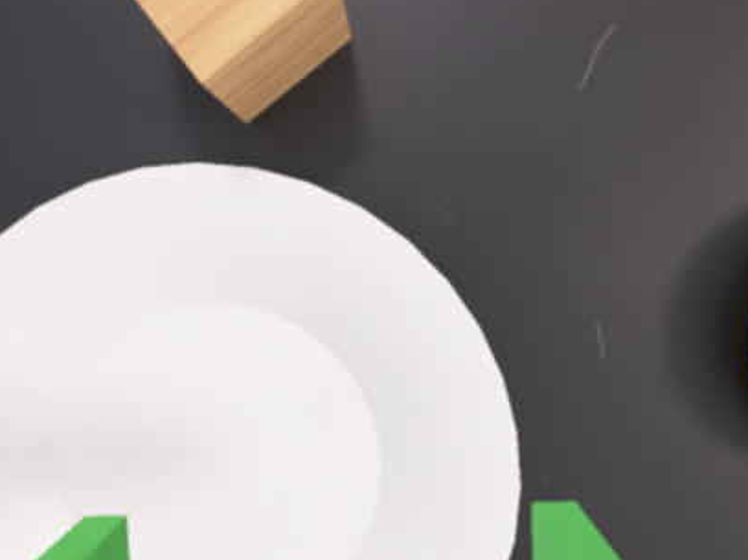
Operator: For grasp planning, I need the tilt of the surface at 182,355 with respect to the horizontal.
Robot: 0°
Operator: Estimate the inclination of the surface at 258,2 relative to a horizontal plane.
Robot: 0°
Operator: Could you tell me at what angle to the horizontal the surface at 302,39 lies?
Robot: 90°
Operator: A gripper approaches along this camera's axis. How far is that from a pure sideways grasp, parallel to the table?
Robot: 87°
